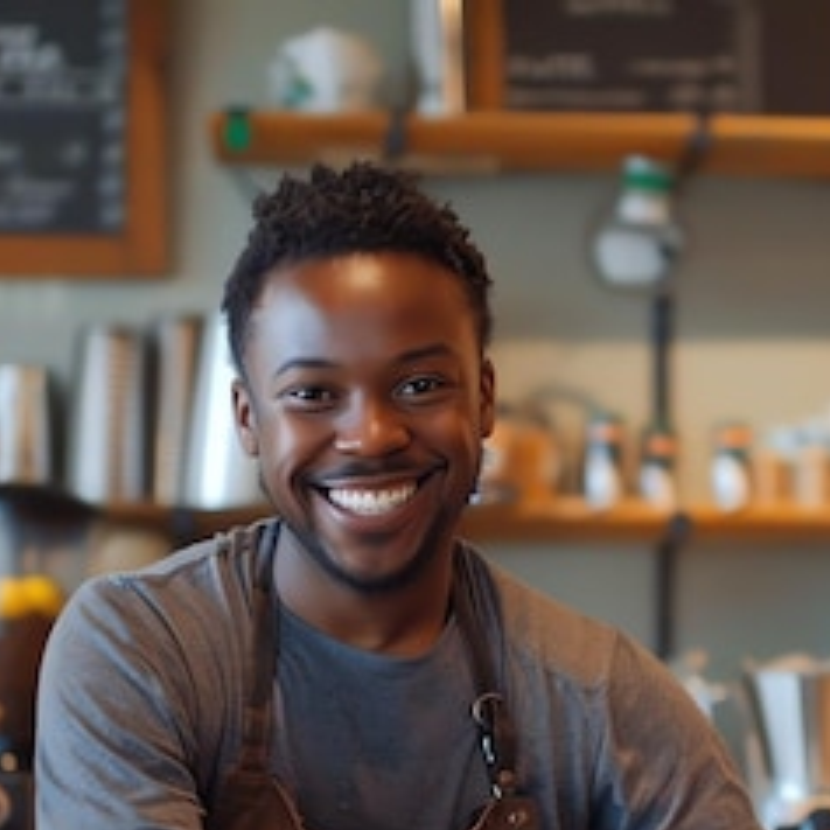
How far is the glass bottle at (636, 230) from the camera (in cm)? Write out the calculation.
Edges: (659, 162), (611, 286)
Real size ≈ 19.9 cm
Size in the image = √((659 - 611)² + (286 - 162)²) = 133 px
Focal length ≈ 2490 px
Distance = focal length · real size / size in the image = 2490 · 19.9 / 133 = 372.6 cm
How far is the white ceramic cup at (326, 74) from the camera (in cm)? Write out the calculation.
Edges: (269, 68), (383, 68)
Real size ≈ 16.3 cm
Size in the image = 383 - 269 = 114 px
Distance = focal length · real size / size in the image = 2490 · 16.3 / 114 = 356.0 cm
